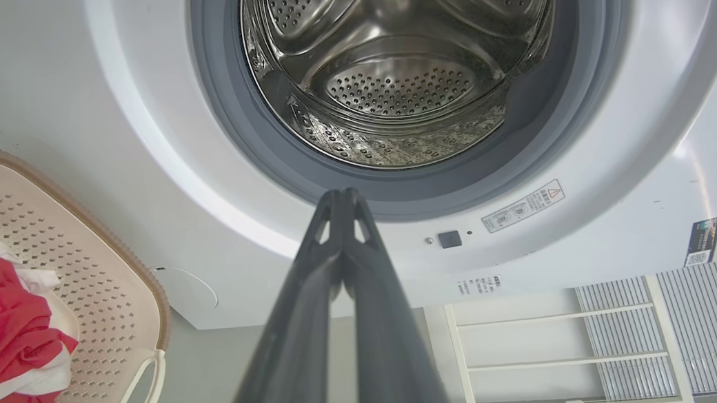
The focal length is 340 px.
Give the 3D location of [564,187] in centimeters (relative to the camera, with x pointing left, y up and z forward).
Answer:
(-19.6, 1.3, 32.6)

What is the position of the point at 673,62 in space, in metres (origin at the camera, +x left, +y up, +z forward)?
(-0.236, 0.104, 0.246)

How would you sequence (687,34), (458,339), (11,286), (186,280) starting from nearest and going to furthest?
1. (687,34)
2. (11,286)
3. (186,280)
4. (458,339)

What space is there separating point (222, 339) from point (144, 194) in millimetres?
394

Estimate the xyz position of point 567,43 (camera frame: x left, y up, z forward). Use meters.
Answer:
(-0.163, 0.124, 0.260)

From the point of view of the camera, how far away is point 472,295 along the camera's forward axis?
1.355ft

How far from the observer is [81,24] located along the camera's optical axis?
0.881 ft

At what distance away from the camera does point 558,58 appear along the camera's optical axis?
0.900 ft

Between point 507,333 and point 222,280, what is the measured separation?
183.4 cm

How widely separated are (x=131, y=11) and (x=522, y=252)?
1.466ft

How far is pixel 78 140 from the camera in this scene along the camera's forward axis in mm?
350

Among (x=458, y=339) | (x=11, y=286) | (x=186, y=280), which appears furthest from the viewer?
(x=458, y=339)

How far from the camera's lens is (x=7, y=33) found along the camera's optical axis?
281mm

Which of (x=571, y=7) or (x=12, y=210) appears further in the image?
(x=12, y=210)

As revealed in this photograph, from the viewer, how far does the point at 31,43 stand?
0.285 meters

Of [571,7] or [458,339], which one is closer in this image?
[571,7]

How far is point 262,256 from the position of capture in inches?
16.73

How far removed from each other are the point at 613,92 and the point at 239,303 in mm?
508

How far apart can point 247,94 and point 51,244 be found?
0.926ft

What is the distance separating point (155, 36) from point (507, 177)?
352 millimetres

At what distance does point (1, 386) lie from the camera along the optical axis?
272 mm

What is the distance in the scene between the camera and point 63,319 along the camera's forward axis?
0.420m

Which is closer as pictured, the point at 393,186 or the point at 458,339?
the point at 393,186
